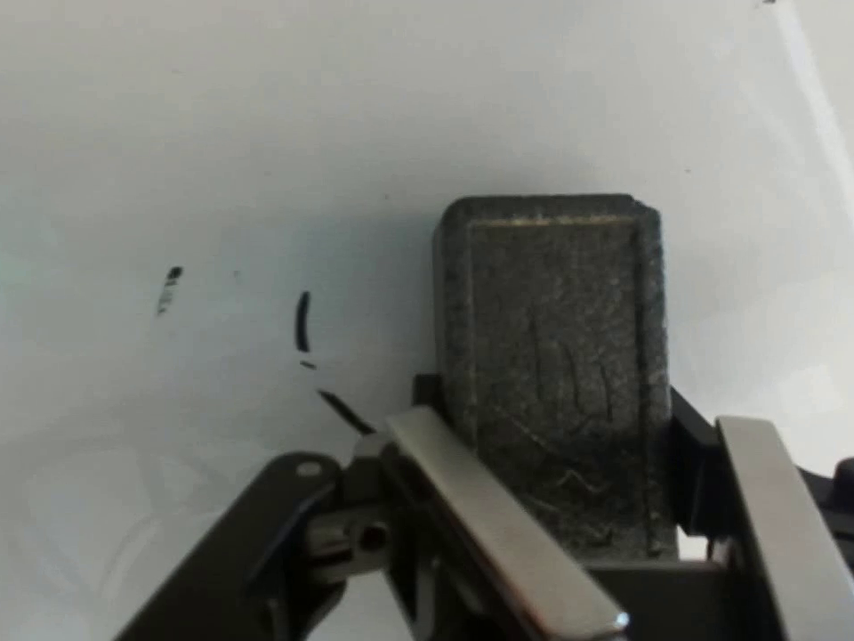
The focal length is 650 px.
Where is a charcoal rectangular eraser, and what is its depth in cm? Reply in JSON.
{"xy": [545, 259], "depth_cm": 13.9}
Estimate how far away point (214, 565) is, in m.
0.09
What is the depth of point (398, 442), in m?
0.12
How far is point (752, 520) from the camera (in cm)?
9.6
